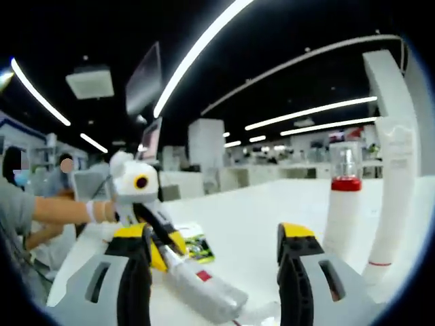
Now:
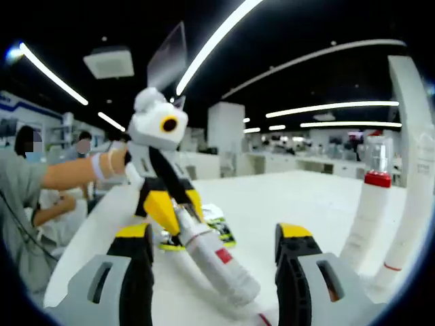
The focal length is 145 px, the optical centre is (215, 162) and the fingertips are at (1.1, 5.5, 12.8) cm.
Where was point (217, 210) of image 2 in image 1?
[197, 227]
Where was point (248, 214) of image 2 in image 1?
[227, 229]
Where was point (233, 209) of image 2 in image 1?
[213, 226]
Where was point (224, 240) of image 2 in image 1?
[203, 255]
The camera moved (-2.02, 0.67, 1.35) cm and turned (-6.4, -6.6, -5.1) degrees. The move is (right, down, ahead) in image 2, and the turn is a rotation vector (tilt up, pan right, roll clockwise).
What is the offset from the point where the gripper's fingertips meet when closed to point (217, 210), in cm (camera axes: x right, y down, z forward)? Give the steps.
In image 1: (197, 227)
Lens distortion: small
Without the rotation = (197, 227) rotated by (6.4, 6.6, 5.1) degrees = (209, 207)
Disparity in x = 209 - 217 = -8 px, too small to triangulate
Depth ≈ 33.0 cm
Right of the camera ≈ 0.6 cm
Down from the camera ≈ 11.3 cm
From the fingertips = (right, down, depth) - fingertips = (0.6, 11.3, 33.0) - (1.1, 5.5, 12.8) = (-0.5, 5.8, 20.2) cm
If I closed now, would that point be between the fingertips? no
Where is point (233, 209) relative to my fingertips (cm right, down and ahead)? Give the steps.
In image 1: (213, 226)
Lens distortion: small
Without the rotation = (213, 226) rotated by (6.4, 6.6, 5.1) degrees = (225, 208)
Disparity in x = 225 - 233 = -8 px, too small to triangulate
Depth ≈ 33.6 cm
Right of the camera ≈ 4.4 cm
Down from the camera ≈ 11.4 cm
From the fingertips = (right, down, depth) - fingertips = (4.4, 11.4, 33.6) - (1.1, 5.5, 12.8) = (3.3, 5.9, 20.8) cm
If I closed now, would that point be between the fingertips? no
